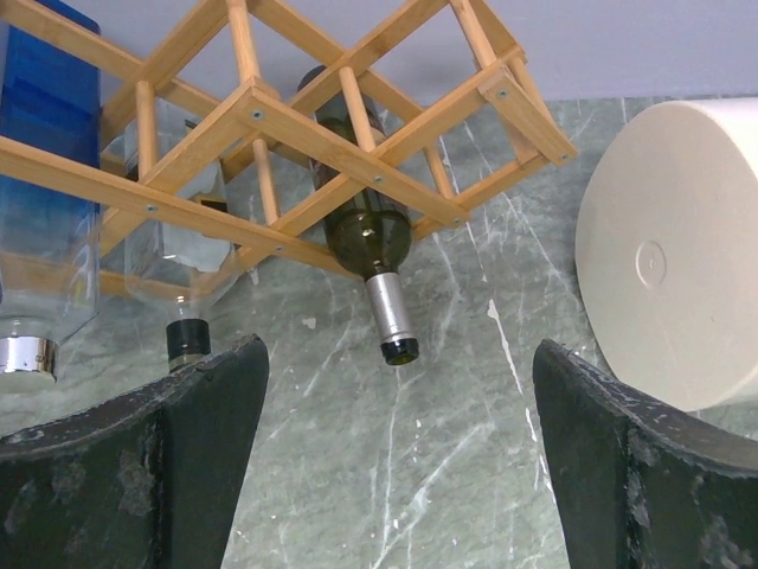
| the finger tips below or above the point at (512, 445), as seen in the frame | Above |
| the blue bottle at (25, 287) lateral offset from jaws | 0.217 metres left |
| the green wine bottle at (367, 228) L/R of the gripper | Left |
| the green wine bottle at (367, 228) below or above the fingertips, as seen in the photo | Above |
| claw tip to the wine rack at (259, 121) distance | 0.202 metres |
